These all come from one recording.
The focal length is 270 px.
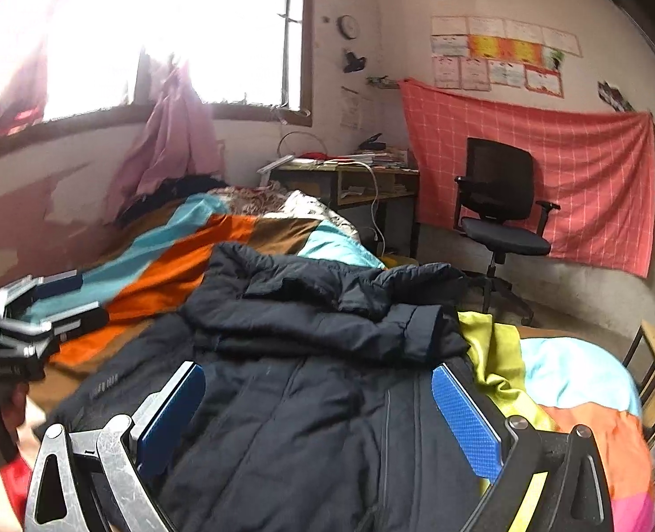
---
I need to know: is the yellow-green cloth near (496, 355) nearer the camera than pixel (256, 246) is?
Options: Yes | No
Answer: Yes
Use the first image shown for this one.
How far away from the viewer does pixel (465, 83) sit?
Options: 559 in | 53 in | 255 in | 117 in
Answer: 53 in
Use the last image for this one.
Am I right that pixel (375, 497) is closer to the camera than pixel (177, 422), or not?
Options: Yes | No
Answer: No
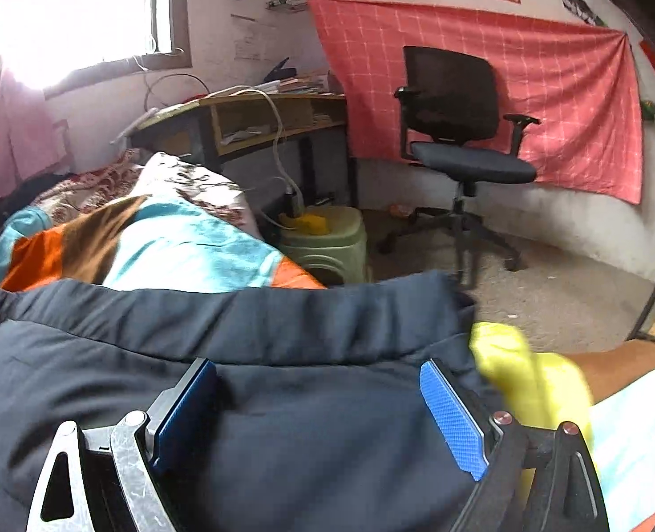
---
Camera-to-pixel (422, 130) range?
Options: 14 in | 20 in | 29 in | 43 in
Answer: 43 in
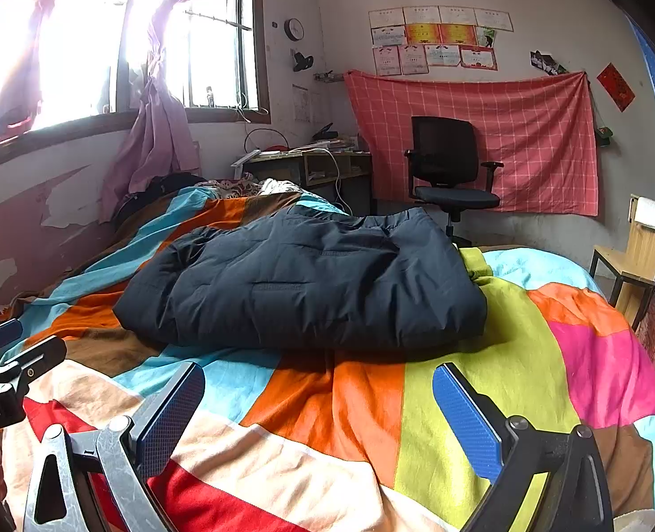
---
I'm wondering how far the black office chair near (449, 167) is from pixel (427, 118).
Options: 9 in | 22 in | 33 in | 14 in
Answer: 14 in
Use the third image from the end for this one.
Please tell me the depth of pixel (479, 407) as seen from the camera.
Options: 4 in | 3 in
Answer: 3 in
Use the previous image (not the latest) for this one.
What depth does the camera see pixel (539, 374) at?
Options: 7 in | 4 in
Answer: 7 in
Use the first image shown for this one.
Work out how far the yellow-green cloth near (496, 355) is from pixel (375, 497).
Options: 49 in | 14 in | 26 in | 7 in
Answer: 14 in
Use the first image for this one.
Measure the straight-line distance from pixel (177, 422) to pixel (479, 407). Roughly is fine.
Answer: 4 in
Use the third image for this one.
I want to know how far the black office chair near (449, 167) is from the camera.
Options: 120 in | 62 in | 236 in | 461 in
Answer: 62 in
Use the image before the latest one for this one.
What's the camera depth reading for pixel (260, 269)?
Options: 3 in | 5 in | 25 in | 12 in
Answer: 12 in
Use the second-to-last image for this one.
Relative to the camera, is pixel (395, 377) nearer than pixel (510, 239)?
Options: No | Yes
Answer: Yes
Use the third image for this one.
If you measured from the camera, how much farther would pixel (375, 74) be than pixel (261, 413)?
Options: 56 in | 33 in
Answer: 56 in
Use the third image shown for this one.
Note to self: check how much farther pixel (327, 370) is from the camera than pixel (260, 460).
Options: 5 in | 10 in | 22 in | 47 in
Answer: 5 in
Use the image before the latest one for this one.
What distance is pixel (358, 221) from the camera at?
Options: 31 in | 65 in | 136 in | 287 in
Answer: 31 in
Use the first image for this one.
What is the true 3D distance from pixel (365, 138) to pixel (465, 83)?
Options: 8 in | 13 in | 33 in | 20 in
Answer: 33 in
